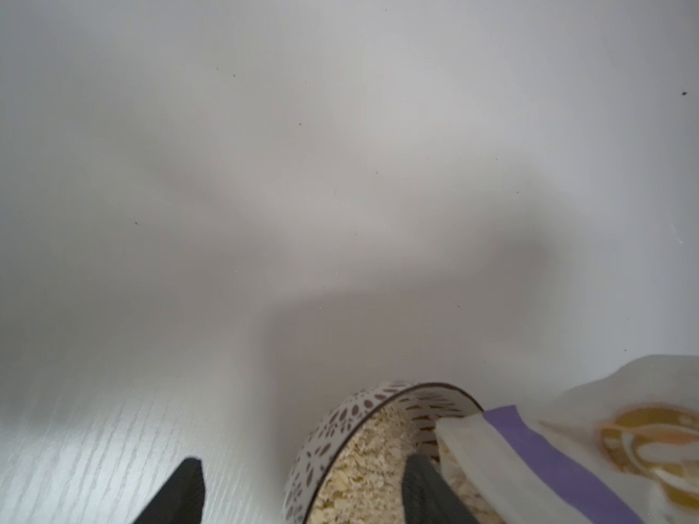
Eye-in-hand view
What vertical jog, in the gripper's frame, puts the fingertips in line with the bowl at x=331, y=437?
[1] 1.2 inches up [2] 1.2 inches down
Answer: [2] 1.2 inches down
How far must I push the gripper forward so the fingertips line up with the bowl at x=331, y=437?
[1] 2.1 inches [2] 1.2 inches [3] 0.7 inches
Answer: [2] 1.2 inches
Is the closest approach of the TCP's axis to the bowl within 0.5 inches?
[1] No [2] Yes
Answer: [1] No
